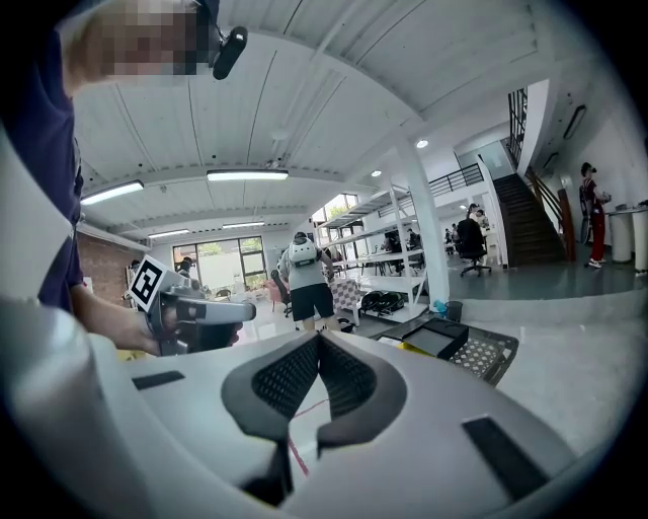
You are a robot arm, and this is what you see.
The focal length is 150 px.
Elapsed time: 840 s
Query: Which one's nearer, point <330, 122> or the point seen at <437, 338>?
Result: The point seen at <437, 338>.
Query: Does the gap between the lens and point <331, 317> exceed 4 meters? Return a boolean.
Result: False
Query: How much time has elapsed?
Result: 840 seconds have elapsed.
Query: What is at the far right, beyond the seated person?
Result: It's a dark staircase with a railing, with a person standing beside it.
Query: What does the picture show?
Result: A fisheye view past a gripper shows a bright, open workspace with several people, white shelving and a staircase.
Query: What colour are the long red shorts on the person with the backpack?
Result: The shorts are black, not red.
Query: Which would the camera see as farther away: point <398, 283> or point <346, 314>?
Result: Point <346, 314>.
